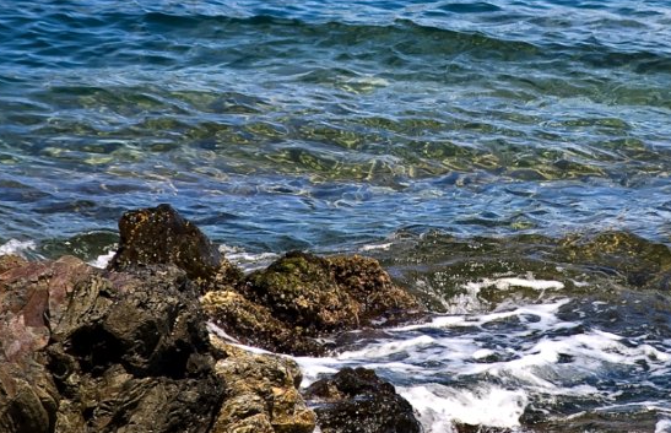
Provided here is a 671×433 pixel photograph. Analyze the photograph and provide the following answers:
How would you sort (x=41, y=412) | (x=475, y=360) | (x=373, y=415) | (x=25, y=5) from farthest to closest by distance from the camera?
(x=25, y=5) > (x=475, y=360) > (x=373, y=415) > (x=41, y=412)

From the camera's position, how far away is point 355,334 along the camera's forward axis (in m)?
16.8

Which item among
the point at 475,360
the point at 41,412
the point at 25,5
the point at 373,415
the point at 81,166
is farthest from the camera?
the point at 25,5

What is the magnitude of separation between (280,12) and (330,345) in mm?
18497

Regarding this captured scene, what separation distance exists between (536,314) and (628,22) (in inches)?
666

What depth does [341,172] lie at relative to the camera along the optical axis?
24.4m

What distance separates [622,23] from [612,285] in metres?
15.8

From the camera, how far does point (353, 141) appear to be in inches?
1019

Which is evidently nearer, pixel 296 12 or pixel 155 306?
pixel 155 306

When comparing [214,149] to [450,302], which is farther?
[214,149]

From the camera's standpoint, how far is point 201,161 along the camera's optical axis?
24.5 metres

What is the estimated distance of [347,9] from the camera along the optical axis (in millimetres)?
35164

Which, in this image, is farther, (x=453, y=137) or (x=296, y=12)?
(x=296, y=12)

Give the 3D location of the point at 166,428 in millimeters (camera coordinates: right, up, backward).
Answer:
(-739, -927, -11291)

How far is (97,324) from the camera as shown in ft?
36.8

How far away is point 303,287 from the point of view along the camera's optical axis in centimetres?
1680

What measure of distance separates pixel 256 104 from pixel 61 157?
12.6 ft

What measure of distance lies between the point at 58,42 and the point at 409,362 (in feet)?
54.3

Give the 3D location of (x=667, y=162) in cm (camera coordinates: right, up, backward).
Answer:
(323, 52, -2538)

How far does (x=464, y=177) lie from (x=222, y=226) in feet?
12.5

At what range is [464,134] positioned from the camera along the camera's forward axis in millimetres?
26453

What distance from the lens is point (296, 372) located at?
1313 cm

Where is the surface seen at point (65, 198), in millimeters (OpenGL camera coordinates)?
(-2308, 158, -22109)
